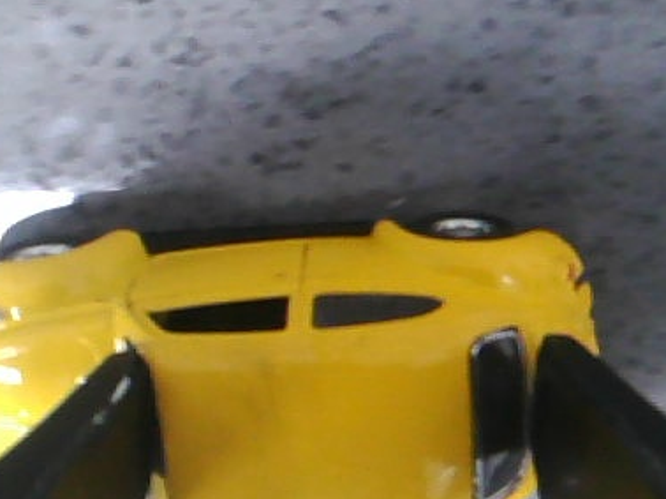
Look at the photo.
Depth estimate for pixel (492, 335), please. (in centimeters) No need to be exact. Roughly 11 cm from the viewpoint.
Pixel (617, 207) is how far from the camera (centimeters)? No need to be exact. Somewhere near 15 cm.
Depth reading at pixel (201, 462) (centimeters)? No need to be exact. It's roughly 11 cm from the lens.
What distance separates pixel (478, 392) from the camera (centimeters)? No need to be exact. Maybe 11 cm.
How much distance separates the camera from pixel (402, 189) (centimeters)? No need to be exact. Somewhere near 15 cm.
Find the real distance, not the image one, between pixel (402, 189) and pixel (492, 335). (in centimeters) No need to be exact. Looks like 4 cm.
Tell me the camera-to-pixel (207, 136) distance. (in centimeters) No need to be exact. 15 cm or so.
